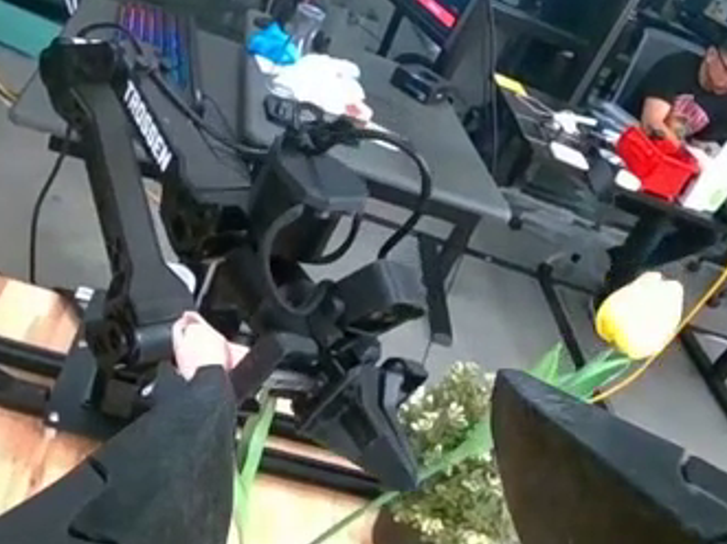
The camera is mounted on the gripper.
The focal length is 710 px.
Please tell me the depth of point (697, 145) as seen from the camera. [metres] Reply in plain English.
The depth of point (697, 145) is 2.539 metres.

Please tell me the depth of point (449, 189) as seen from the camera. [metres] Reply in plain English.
The depth of point (449, 189) is 1.156 metres.

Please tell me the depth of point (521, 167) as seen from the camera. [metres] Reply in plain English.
The depth of point (521, 167) is 2.327 metres.

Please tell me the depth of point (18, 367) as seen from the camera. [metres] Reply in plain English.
The depth of point (18, 367) is 0.690 metres.

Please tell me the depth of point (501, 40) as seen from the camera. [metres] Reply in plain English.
The depth of point (501, 40) is 3.292 metres.

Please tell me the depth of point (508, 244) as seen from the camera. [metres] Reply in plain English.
The depth of point (508, 244) is 3.474 metres.

